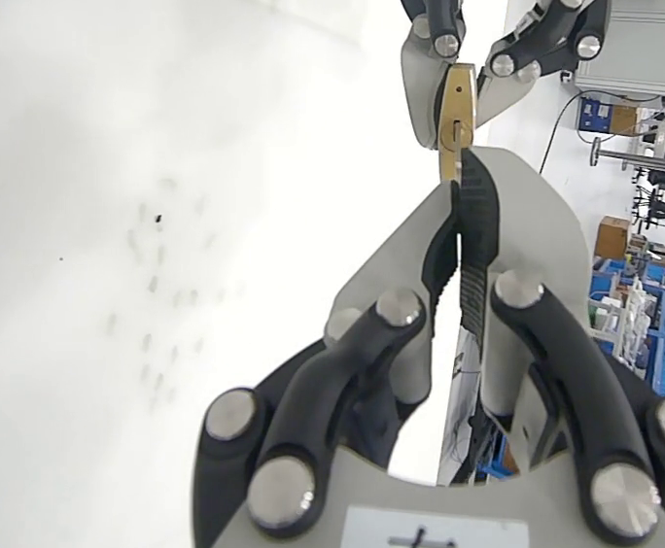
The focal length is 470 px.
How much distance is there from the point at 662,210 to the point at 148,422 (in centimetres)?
685.6

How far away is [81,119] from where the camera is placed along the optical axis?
0.670ft

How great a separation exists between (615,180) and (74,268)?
6041 millimetres

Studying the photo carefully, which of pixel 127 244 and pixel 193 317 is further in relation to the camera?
pixel 193 317

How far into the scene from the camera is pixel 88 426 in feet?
0.83

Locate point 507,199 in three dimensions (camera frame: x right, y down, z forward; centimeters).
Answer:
(4.0, -1.6, 9.9)

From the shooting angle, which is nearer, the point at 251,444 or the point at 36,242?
the point at 251,444

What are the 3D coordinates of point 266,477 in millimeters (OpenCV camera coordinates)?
(-8, 27, 70)

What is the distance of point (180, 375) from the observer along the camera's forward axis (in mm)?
285

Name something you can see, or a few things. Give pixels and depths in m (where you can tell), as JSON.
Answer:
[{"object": "padlock", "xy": [457, 102], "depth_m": 0.176}, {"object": "key", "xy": [446, 169]}]

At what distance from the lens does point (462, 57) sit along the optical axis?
404 millimetres

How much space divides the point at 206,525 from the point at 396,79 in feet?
1.09

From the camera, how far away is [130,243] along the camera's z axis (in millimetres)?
238

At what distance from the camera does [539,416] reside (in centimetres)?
7.8

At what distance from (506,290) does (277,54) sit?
0.23m

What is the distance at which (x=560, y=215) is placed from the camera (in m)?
0.10

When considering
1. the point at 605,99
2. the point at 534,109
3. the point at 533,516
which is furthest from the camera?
the point at 605,99

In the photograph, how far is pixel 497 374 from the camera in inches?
3.53
